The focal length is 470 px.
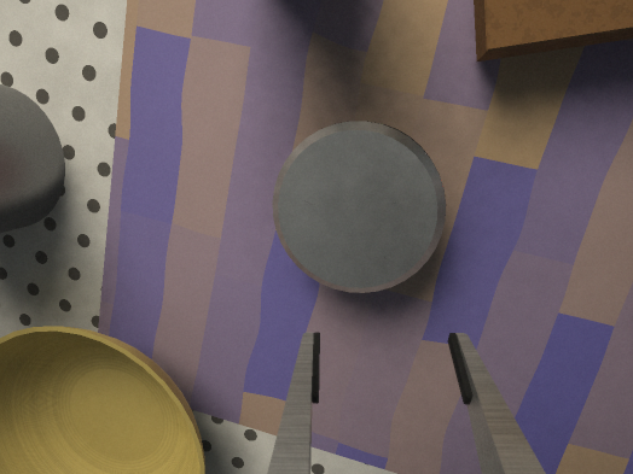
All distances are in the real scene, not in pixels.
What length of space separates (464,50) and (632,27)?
70mm

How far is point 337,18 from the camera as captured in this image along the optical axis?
0.783 feet

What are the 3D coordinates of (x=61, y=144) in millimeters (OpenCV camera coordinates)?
(-155, -56, 285)

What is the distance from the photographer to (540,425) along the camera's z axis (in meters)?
0.266

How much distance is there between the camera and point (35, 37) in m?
0.273

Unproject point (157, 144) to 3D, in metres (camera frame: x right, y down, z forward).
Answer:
(-0.092, -0.054, 0.273)

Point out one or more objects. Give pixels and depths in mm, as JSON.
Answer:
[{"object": "bowl", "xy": [81, 434], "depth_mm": 328}, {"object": "can", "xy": [359, 206], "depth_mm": 223}]

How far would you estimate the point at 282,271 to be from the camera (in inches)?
10.86

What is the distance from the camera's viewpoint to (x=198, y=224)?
27.9cm

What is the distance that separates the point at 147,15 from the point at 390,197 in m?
0.168

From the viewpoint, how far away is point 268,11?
244 mm

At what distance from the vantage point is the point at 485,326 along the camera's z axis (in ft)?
0.850

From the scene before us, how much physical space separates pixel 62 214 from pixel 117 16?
0.407ft

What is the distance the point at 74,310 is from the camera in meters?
0.311
